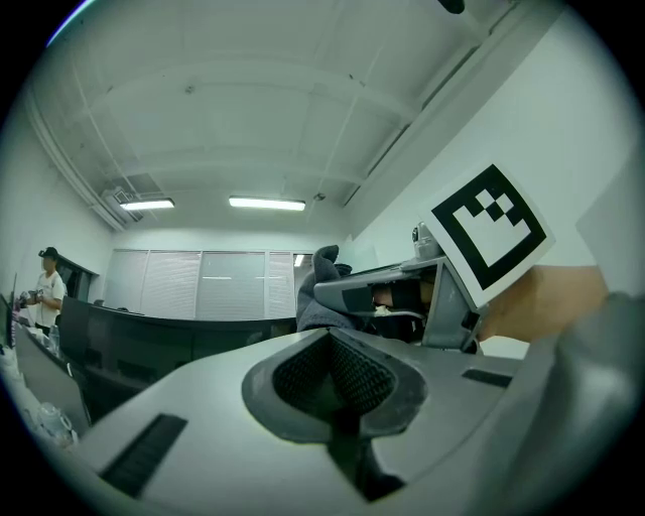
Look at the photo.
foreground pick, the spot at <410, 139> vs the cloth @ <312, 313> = the cloth @ <312, 313>
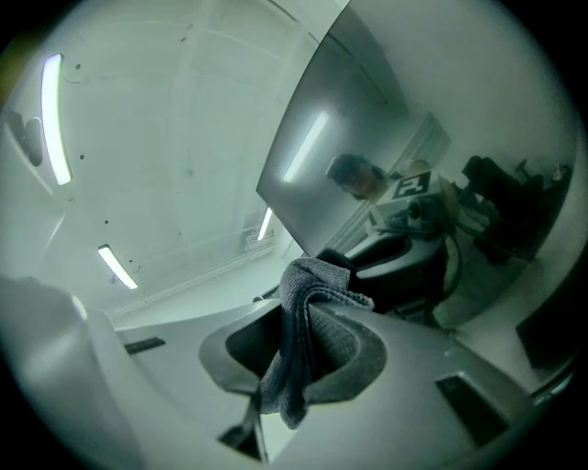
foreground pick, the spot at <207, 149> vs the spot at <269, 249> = the spot at <207, 149>
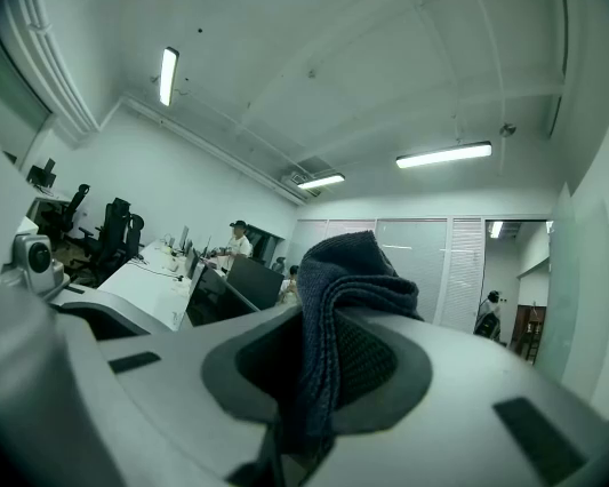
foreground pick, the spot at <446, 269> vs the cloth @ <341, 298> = the cloth @ <341, 298>
